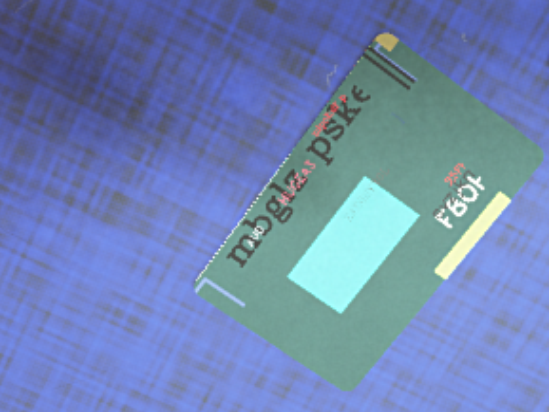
1. Compute the depth of the card at x=369, y=215 in camera coordinates.
about 20.1 centimeters
2. I want to know how far the card at x=369, y=215 is from point x=462, y=331.
about 4.3 centimeters
3. What's the distance to point x=462, y=331 from the camera position?
about 21.0 centimeters
